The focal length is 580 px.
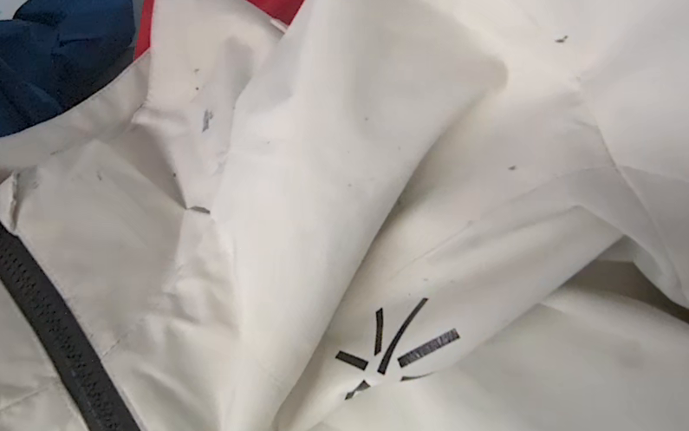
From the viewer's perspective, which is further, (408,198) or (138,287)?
(138,287)

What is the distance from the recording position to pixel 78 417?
21.3cm

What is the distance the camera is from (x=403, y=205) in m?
0.194

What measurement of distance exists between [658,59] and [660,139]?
0.066 feet

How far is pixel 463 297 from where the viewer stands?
191 millimetres

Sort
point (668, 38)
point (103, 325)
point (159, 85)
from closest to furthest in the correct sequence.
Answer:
point (668, 38)
point (103, 325)
point (159, 85)

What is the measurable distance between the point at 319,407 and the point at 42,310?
115mm

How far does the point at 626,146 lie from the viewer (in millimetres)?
170

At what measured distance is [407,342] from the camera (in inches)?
7.81

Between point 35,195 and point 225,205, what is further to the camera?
point 35,195

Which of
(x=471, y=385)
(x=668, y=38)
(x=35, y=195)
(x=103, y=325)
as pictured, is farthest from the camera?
(x=35, y=195)

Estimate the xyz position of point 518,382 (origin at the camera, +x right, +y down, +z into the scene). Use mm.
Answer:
(56, 50, 201)

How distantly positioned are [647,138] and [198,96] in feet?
0.622

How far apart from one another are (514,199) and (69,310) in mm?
172

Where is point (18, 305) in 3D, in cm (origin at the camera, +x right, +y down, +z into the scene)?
(-13.1, 3.3, 22.6)

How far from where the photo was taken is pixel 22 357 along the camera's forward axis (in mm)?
219

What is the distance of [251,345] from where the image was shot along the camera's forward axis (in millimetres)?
214

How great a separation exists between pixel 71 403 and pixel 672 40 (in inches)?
8.80

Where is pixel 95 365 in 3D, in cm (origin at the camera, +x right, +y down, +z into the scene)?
(-9.5, 5.2, 21.8)

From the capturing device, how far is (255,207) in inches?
8.13

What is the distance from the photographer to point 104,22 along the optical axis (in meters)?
0.485

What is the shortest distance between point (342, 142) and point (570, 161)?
6.9cm

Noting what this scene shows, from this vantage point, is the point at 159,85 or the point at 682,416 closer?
the point at 682,416
